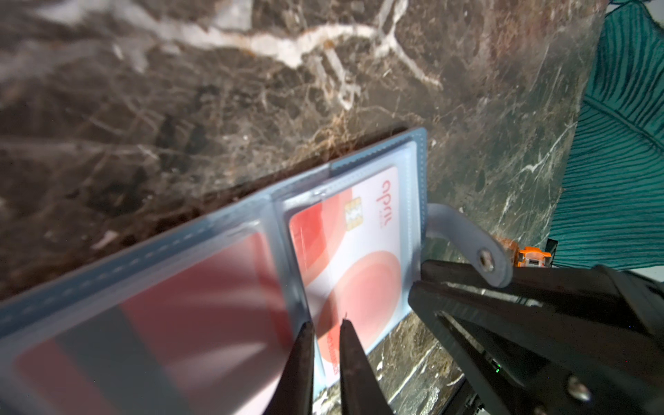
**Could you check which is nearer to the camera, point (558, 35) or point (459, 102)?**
Point (459, 102)

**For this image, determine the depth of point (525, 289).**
11.1cm

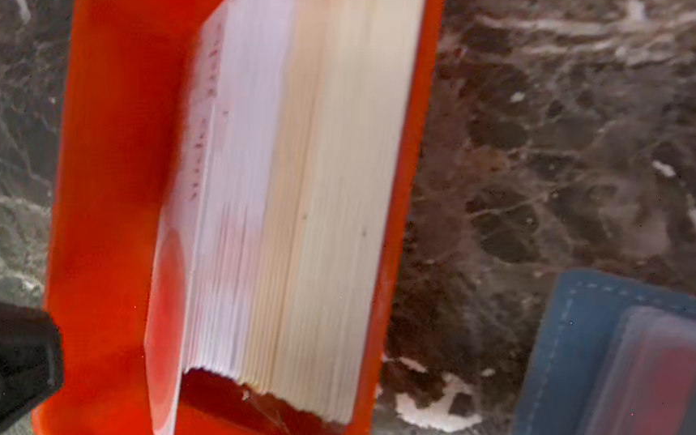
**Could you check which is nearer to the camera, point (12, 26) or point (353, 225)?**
Point (353, 225)

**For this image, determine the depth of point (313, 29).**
12.1cm

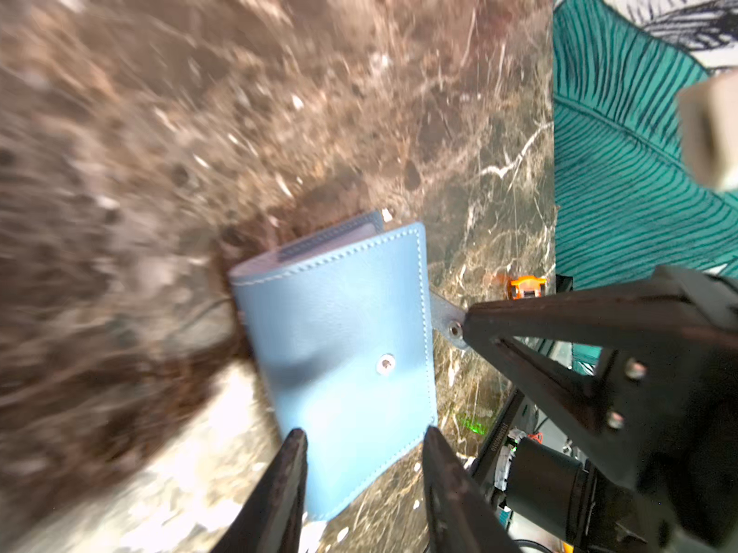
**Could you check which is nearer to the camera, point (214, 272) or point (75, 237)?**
Point (75, 237)

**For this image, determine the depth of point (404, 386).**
13.9cm

